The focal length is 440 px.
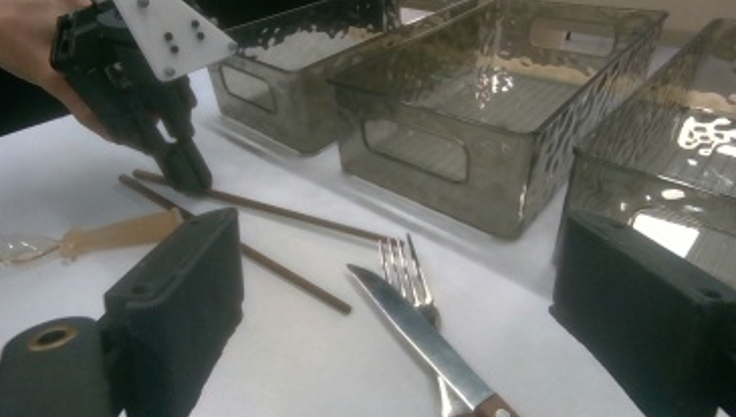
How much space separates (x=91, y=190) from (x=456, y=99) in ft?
1.115

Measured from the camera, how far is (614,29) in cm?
40.2

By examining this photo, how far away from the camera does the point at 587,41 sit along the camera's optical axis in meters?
0.423

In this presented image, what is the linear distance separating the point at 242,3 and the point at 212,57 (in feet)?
3.471

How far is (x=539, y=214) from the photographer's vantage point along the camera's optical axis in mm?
293

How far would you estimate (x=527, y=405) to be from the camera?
19.4 cm

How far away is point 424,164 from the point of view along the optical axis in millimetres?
346

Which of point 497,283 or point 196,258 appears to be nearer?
point 196,258

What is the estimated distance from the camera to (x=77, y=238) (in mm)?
296

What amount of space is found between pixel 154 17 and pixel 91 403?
0.782 ft

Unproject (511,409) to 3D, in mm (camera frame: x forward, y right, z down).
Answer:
(180, 58, 82)

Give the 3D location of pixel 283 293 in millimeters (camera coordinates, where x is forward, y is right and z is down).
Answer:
(256, -50, 49)

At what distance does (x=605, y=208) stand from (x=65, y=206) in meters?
0.381

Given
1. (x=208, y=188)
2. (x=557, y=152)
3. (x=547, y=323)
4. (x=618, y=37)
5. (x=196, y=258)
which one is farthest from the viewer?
(x=618, y=37)

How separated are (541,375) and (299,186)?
0.215 meters

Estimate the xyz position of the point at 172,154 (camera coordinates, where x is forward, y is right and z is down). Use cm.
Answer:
(31.5, -14.3, -4.0)

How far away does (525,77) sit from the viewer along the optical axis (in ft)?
1.535

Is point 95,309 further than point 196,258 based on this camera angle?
Yes

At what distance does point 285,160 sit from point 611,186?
0.254 m

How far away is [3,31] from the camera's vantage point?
0.868 feet

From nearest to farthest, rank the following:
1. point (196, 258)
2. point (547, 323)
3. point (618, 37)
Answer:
point (196, 258) < point (547, 323) < point (618, 37)

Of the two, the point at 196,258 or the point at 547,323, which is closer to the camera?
the point at 196,258

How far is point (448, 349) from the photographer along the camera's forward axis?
0.208m
